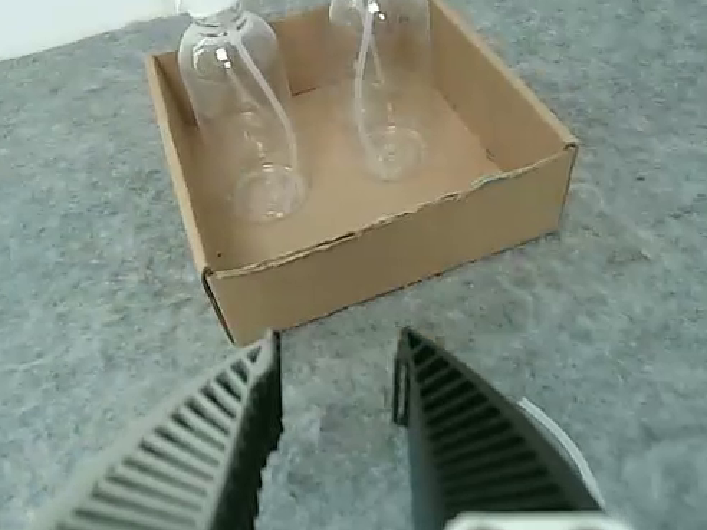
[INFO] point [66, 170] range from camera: 40 cm
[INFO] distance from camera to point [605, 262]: 30 cm
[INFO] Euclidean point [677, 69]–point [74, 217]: 36 cm
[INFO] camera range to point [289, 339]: 30 cm
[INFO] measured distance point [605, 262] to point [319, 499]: 17 cm
